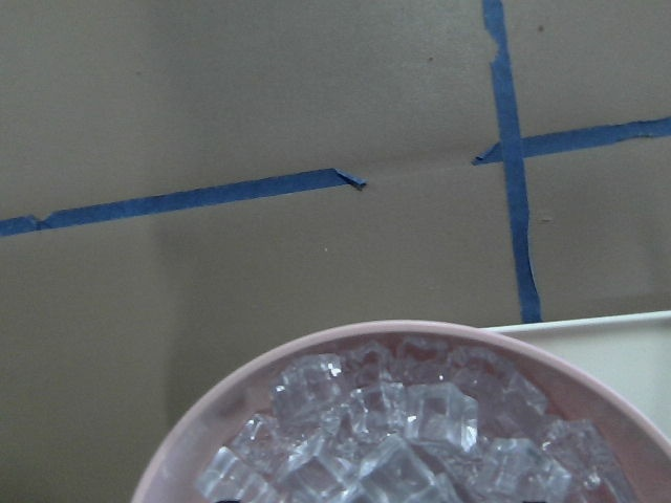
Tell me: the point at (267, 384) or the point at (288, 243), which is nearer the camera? Should be the point at (267, 384).
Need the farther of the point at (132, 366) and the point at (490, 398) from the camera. My answer is the point at (132, 366).
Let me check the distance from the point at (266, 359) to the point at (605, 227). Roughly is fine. ~7 in
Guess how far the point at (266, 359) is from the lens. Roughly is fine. About 6 in.
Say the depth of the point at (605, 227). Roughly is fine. 9 in.
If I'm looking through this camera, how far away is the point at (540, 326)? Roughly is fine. 9 in from the camera.
